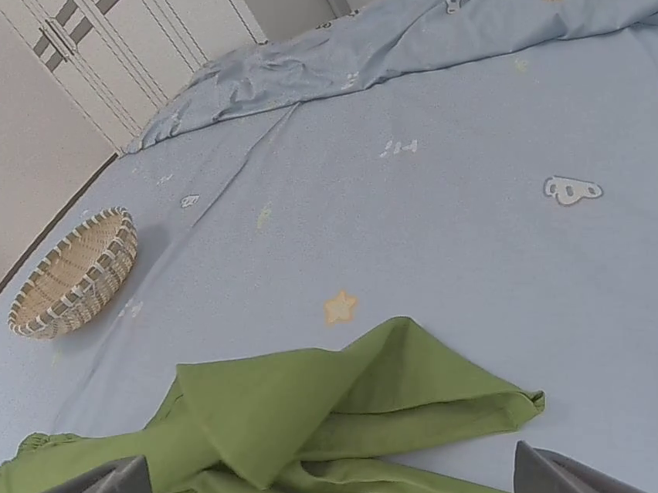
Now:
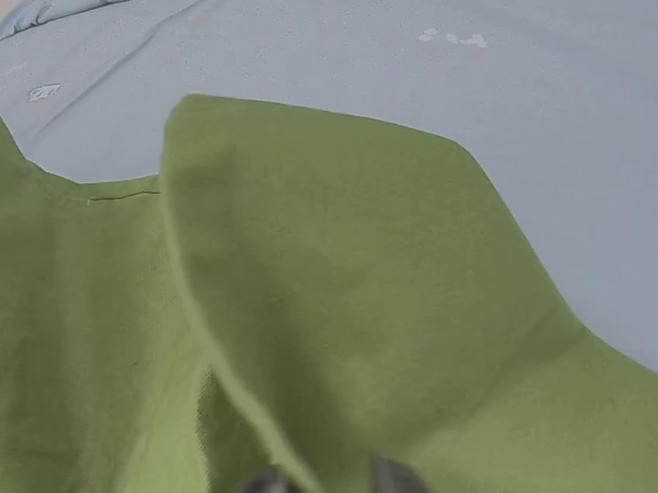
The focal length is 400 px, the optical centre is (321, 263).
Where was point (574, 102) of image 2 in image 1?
[447, 181]
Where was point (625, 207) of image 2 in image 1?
[441, 241]
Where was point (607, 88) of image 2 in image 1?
[476, 163]
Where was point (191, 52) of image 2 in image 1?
[269, 172]
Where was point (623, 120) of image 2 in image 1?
[471, 186]
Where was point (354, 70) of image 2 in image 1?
[344, 181]
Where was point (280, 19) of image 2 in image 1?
[317, 142]
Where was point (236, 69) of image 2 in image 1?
[290, 185]
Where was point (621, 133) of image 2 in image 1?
[464, 196]
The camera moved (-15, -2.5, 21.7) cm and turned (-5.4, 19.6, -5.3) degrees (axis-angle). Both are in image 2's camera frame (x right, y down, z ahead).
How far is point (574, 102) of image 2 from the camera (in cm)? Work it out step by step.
Match in image 1: (447, 181)
Lens distortion: too large to triangulate
Estimated depth: about 20.2 cm
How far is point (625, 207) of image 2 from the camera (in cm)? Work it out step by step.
Match in image 1: (441, 241)
Lens distortion: too large to triangulate
Estimated depth: about 15.2 cm
